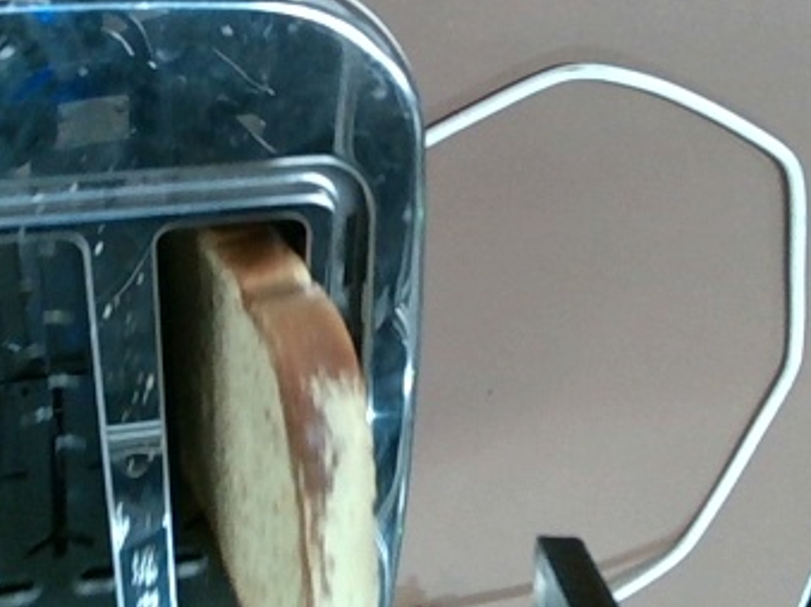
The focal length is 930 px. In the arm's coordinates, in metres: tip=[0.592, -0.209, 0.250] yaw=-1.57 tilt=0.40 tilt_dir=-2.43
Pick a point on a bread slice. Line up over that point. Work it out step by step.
Bread slice: at (269, 376)
Going straight down, the gripper lands at: (201, 337)
Gap right in the image ≈ 0.010 m
Gap up in the image ≈ 0.007 m (as if seen from straight overhead; perspective puts the point's pixel below the landing spot)
Image right, in the arm's axes = (cos(yaw), sin(yaw)) = (cos(-1.57), sin(-1.57)) = (0.001, -1.000)
Image up, in the arm's axes = (-sin(yaw), cos(yaw)) = (1.000, 0.001)
Move = gap right · image right + gap up · image up = 0.010 · (0.001, -1.000) + 0.007 · (1.000, 0.001) = (0.007, -0.010) m
New position = tip + move = (0.592, -0.209) + (0.007, -0.010) = (0.599, -0.219) m
Length of the move = √(0.007² + (-0.010)²) = 0.012 m
Already lined up (within 0.02 m)? 0.012 < 0.02, so yes
